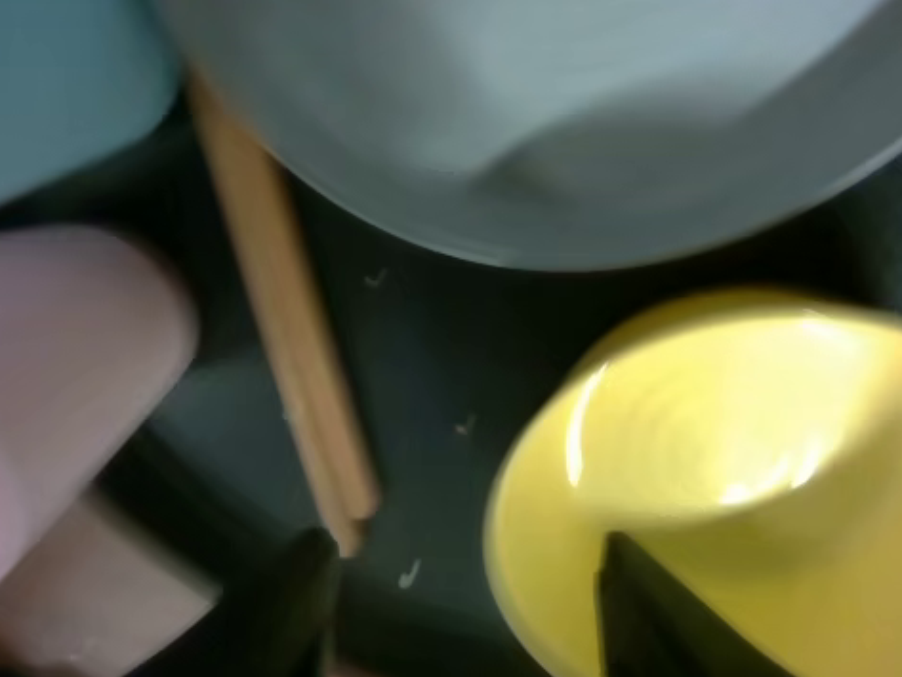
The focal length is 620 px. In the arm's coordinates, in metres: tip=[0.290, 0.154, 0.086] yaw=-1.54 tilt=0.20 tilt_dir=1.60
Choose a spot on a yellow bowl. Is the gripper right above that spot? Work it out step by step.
Yellow bowl: pixel (830, 462)
Spot straight below the gripper: (528, 326)
Error right in the picture ~ 0.086 m
Error up in the picture ~ -0.033 m
Picture right, in the arm's axes = (cos(yaw), sin(yaw)) = (cos(-1.54), sin(-1.54)) = (0.031, -1.000)
Picture up, in the arm's axes = (-sin(yaw), cos(yaw)) = (1.000, 0.031)
Move = error right * picture right + error up * picture up = 0.086 * (0.031, -1.000) + (-0.033) * (1.000, 0.031) = (-0.030, -0.087) m
New position = tip + move = (0.290, 0.154) + (-0.030, -0.087) = (0.260, 0.067) m
Length of the move = sqrt((-0.030)**2 + (-0.087)**2) = 0.092 m
Lined up (within 0.02 m)? 0.092 >= 0.02, so no
